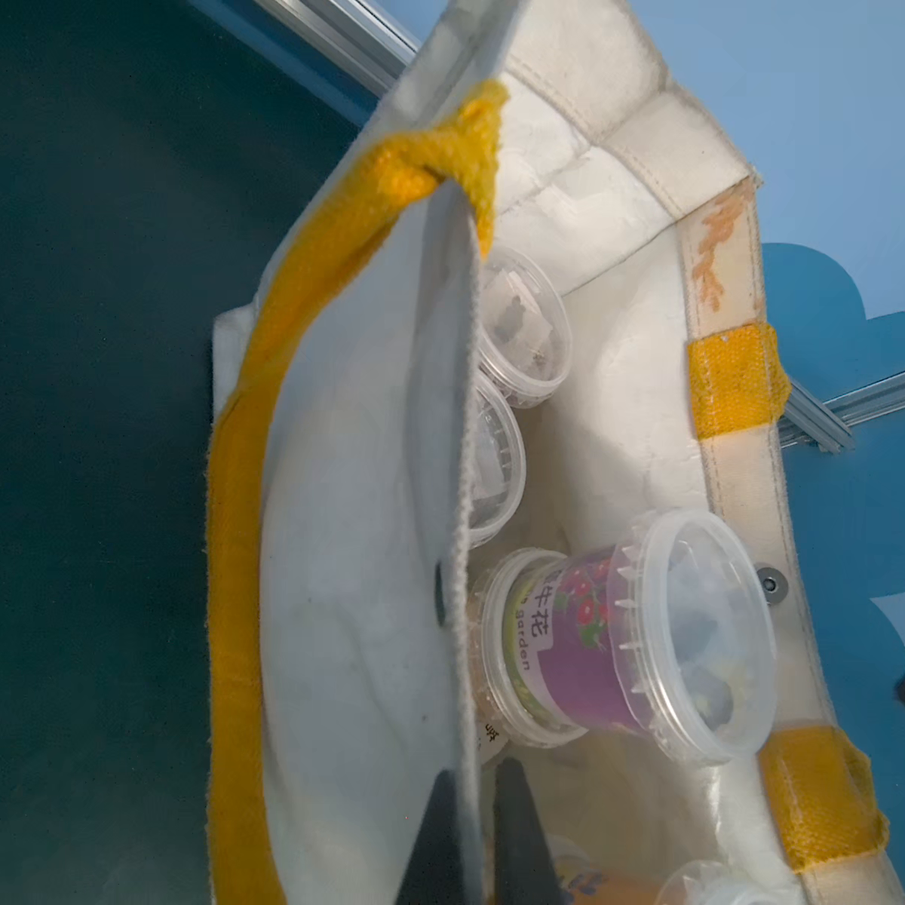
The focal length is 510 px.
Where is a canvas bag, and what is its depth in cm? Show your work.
Position in the image: (619, 186)
Opposite edges: (212, 452), (779, 451)
Apparent span = √((779 - 212)² + (452 - 451)²) = 567 px
Physical span ≈ 20.0 cm
Depth = focal length × physical span / apparent span = 510 × 20.0 / 567 = 18.0 cm
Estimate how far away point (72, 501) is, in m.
0.231
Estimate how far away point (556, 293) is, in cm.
21.7
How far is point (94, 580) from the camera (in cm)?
23.0
